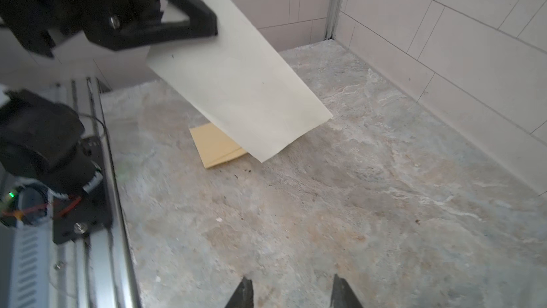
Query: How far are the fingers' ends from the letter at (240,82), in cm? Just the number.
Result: 14.4
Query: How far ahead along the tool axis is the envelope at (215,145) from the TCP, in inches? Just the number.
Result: 14.5
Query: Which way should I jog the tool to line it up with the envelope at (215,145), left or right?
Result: left
